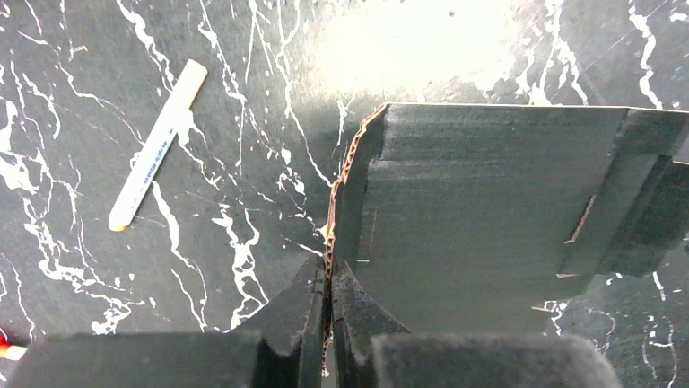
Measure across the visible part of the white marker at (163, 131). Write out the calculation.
Physical size ≈ 12.3 cm
Endpoints: (113, 230), (199, 63)
Size in pixels = √((199 - 113)² + (230 - 63)²) = 188 px
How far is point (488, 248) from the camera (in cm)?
20.3
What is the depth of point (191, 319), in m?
0.29
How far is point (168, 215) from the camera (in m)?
0.26
